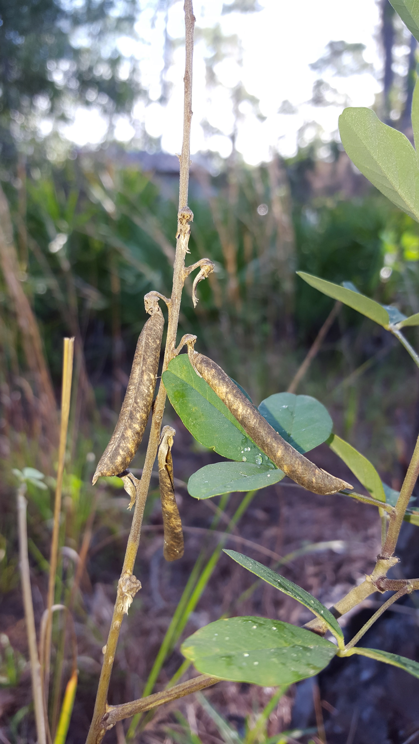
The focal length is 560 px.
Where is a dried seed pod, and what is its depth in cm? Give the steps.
Position in the image: (135, 396)
Edges: (114, 474), (156, 298)
Size in pixels = sqrt((156 - 114)^2 + (474 - 298)^2) = 181 px
Actual size: about 4.1 cm
Depth = focal length * actual size / size in pixels = 560 * 4.1 / 181 = 12.7 cm
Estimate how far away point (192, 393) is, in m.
0.14
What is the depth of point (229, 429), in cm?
14.2
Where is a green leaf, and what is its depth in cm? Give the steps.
Position in the image: (258, 651)
Edges: (182, 646), (334, 654)
Size in pixels = sqrt((334 - 182)^2 + (654 - 646)^2) = 152 px
Actual size: about 3.1 cm
Depth = focal length * actual size / size in pixels = 560 * 3.1 / 152 = 11.4 cm
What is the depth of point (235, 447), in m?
0.14
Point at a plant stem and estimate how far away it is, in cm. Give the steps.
Position in the image: (159, 401)
Edges: (97, 739), (191, 0)
Size in pixels = sqrt((191 - 97)^2 + (739 - 0)^2) = 745 px
Actual size: about 17.9 cm
Depth = focal length * actual size / size in pixels = 560 * 17.9 / 745 = 13.5 cm
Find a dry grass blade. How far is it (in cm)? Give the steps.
Position in the image: (57, 499)
Edges: (45, 698), (69, 338)
Size in pixels = sqrt((69 - 45)^2 + (698 - 338)^2) = 361 px
Actual size: about 11.3 cm
Depth = focal length * actual size / size in pixels = 560 * 11.3 / 361 = 17.5 cm
